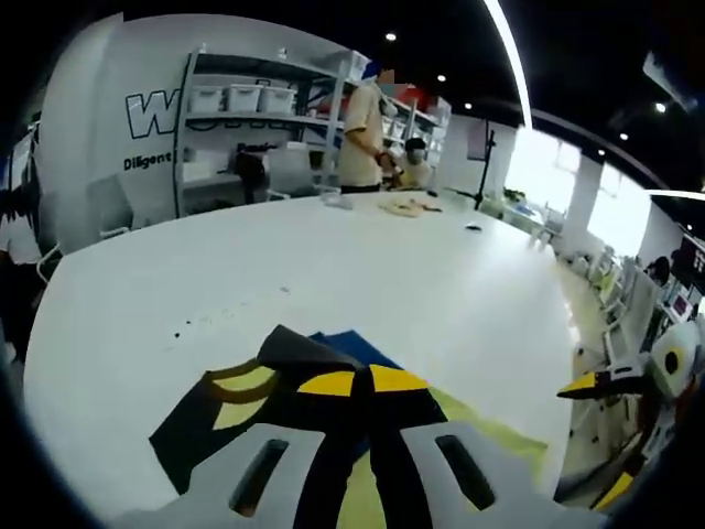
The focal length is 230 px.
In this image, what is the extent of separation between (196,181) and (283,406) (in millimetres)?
1941

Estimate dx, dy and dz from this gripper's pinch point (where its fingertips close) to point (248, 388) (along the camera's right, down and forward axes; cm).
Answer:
(-13.5, 10.5, 11.6)

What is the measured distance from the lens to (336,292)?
46.0 cm

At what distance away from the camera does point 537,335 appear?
40.7 cm

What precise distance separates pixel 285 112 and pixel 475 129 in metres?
1.71

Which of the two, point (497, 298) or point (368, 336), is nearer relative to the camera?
point (368, 336)

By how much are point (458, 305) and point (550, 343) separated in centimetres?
26.2

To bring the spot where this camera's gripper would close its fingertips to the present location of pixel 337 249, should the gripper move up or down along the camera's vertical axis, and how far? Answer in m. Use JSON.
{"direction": "up", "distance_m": 0.092}

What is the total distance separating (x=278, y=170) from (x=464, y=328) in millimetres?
1825

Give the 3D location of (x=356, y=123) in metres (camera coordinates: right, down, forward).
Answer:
(-0.010, -0.819, 1.184)

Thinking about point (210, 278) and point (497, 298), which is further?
point (497, 298)

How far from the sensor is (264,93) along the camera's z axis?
1.45 m

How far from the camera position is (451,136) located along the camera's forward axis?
4.59 m

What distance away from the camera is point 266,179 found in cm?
176.5

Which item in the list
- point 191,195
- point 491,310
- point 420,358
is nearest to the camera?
point 420,358

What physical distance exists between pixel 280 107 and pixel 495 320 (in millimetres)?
2130

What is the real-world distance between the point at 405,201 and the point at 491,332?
3.319 feet

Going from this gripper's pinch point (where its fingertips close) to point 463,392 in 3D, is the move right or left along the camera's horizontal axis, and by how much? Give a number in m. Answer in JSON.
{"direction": "right", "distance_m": 0.157}

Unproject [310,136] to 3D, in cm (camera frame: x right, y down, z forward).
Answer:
(-60.2, -161.2, 257.0)

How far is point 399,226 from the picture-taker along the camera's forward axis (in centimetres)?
90.3

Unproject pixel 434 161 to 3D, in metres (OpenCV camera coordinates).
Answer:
(1.519, -2.052, 4.146)

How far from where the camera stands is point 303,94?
2.23m

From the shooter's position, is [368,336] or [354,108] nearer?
[368,336]

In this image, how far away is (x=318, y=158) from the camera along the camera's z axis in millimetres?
2413

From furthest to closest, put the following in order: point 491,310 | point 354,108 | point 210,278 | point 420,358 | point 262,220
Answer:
point 354,108 > point 262,220 > point 491,310 > point 210,278 > point 420,358

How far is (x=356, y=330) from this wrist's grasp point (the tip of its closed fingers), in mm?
259

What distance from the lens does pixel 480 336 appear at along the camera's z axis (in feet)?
1.30
